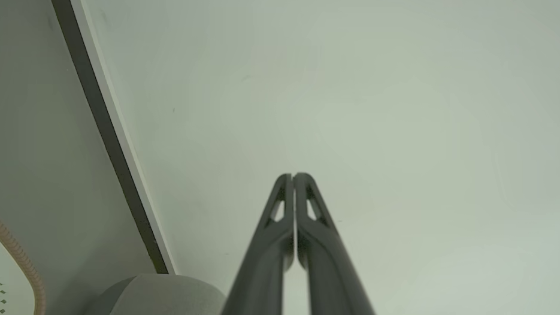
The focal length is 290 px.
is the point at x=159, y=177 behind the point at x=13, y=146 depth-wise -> yes
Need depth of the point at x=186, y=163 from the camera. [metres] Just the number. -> 0.730
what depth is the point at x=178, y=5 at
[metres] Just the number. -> 0.549
